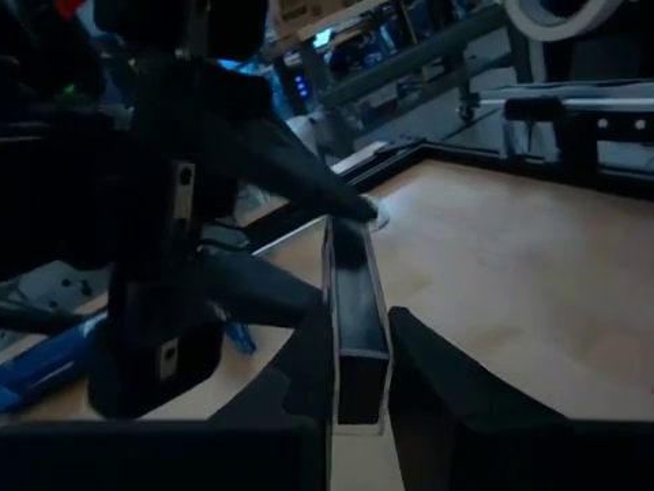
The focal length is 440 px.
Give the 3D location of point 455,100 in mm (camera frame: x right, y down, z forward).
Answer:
(837, -945, 2911)

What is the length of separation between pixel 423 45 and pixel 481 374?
2.460m

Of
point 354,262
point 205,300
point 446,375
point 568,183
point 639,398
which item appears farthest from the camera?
point 568,183

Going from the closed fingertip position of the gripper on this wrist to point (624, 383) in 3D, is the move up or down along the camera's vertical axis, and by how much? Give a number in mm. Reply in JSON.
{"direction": "down", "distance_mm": 56}

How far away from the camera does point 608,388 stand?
0.244 metres

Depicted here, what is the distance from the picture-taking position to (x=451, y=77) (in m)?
2.504

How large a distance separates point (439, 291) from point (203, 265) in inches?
9.65

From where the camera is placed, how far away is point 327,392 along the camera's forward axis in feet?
0.244

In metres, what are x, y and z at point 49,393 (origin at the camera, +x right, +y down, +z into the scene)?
(-0.305, 0.162, 0.476)

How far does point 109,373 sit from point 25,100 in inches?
3.93

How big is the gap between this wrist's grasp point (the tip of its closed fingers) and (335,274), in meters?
0.013

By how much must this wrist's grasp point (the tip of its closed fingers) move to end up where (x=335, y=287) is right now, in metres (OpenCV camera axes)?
(-0.006, -0.009, -0.004)

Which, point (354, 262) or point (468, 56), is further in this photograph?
point (468, 56)

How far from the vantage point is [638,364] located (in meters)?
0.248

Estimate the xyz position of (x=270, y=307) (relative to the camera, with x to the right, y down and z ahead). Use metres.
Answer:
(-0.019, 0.021, 0.150)

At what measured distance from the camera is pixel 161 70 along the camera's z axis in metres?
0.140

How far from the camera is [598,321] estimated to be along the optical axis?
283 millimetres

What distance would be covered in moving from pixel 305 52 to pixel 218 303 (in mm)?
2114

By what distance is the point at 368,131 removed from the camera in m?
2.351

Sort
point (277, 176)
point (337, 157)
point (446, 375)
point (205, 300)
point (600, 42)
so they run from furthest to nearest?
1. point (337, 157)
2. point (600, 42)
3. point (205, 300)
4. point (277, 176)
5. point (446, 375)

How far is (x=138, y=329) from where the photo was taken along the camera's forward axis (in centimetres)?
15.8

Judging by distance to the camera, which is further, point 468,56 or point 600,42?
point 468,56

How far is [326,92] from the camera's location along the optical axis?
214.8cm

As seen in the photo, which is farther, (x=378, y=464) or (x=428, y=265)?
(x=428, y=265)

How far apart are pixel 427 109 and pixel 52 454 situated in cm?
259.0

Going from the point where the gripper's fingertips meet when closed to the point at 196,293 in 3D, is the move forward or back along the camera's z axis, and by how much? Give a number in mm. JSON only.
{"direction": "forward", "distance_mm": 50}

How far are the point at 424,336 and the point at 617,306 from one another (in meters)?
0.263
